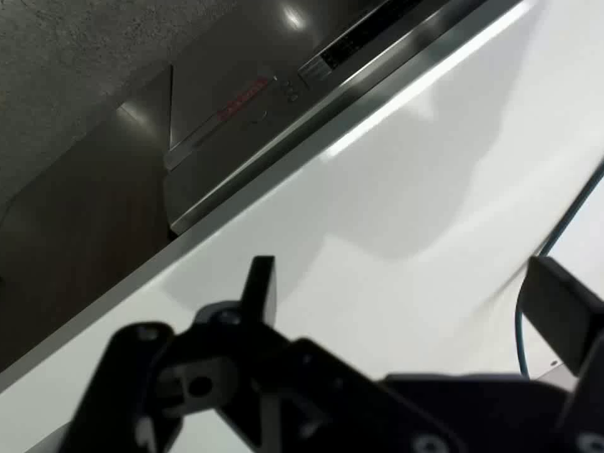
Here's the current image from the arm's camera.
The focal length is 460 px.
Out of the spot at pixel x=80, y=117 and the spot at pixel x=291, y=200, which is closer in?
The spot at pixel x=291, y=200.
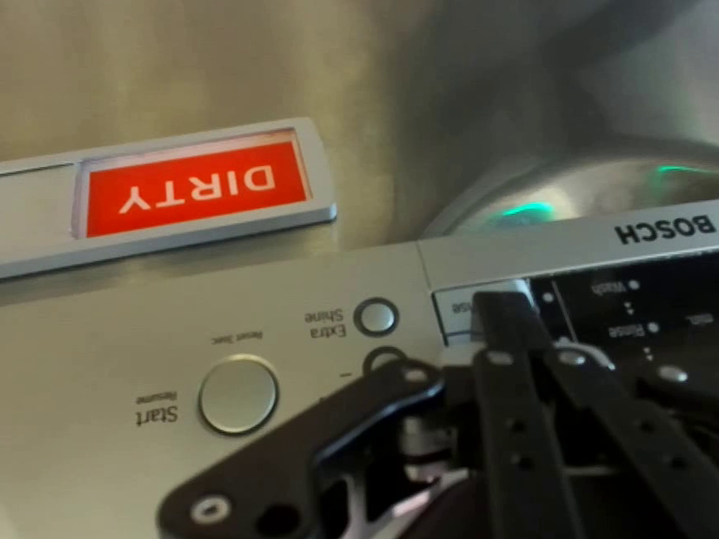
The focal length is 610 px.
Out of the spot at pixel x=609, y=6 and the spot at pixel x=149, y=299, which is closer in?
The spot at pixel x=149, y=299.
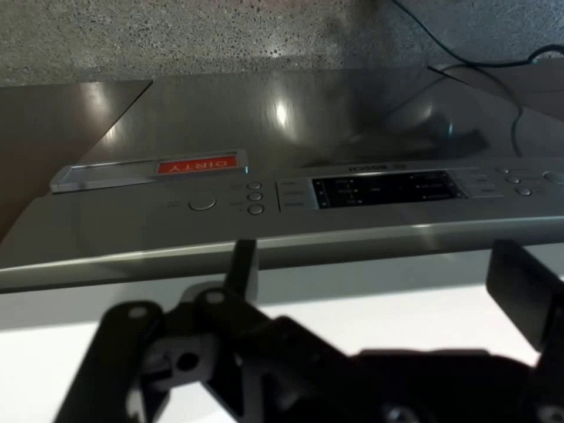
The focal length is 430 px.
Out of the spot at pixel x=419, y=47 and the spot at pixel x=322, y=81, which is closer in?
The spot at pixel x=322, y=81.
